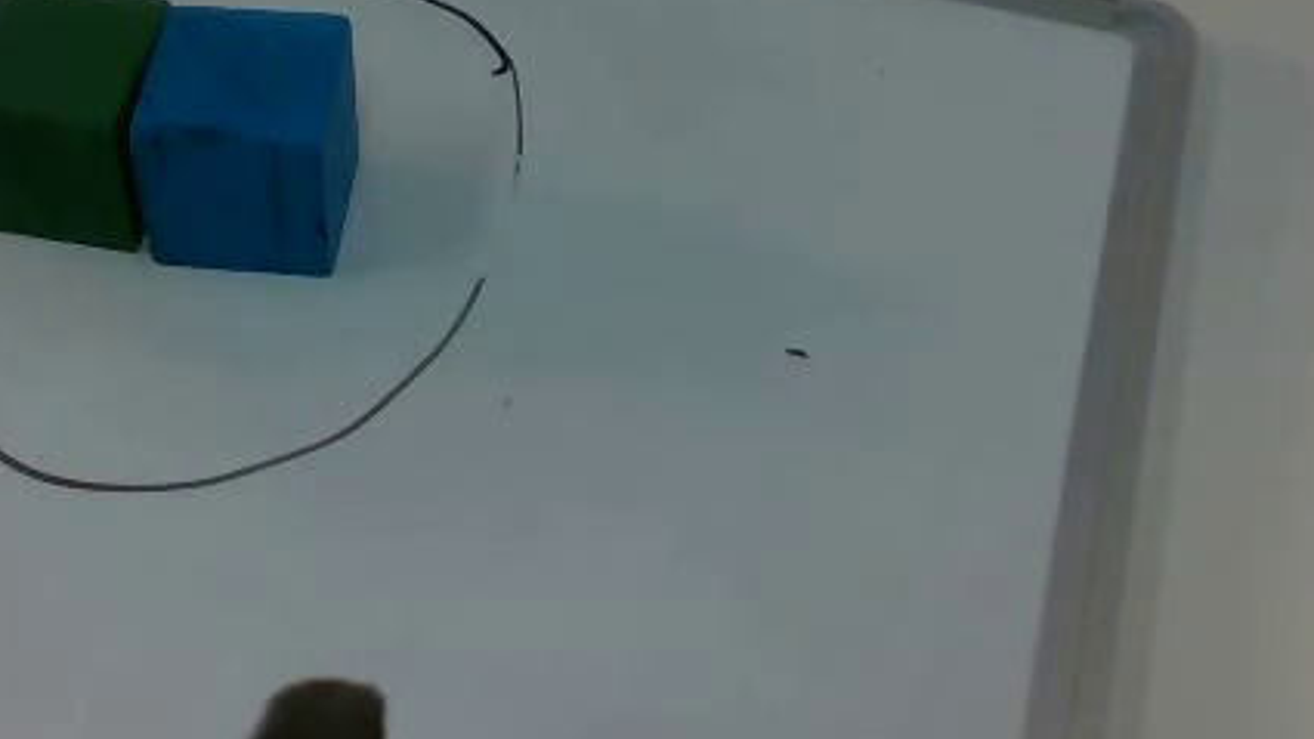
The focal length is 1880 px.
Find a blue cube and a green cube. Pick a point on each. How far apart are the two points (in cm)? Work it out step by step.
Blue cube: pixel (248, 128), depth ≈ 46.1 cm
Green cube: pixel (35, 91), depth ≈ 47.2 cm
Offset across the image ≈ 5.5 cm
Depth offset = 47.2 - 46.1 = 1.1 cm
Straight-line distance = sqrt(offset across the image^2 + depth offset^2) = sqrt(5.5^2 + 1.1^2) = 5.6 cm
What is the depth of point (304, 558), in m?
0.440
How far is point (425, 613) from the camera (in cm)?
42.9
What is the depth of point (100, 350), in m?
0.483
